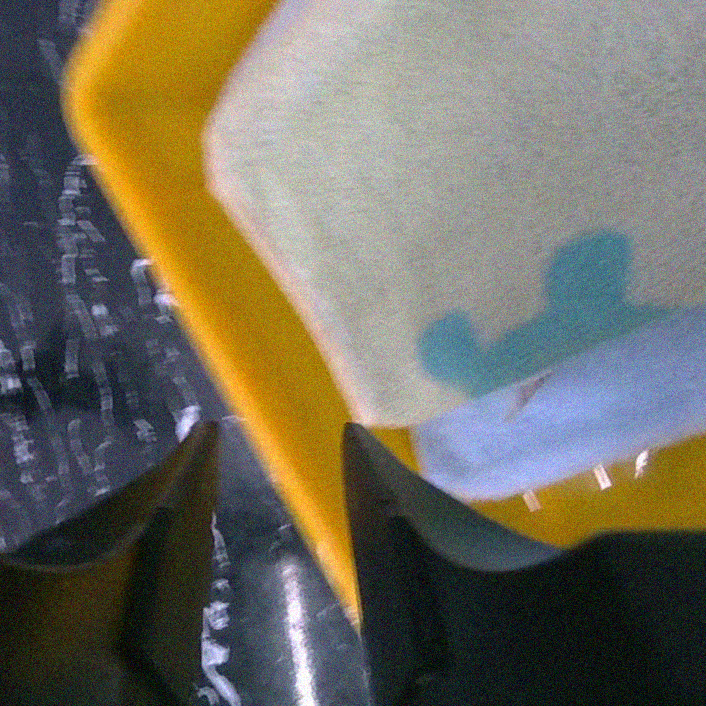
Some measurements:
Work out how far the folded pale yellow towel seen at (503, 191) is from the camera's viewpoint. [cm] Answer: 14.8cm.
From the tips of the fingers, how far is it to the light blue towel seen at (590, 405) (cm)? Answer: 9.0cm.
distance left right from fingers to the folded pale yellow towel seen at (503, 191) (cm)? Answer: 5.8cm to the right.
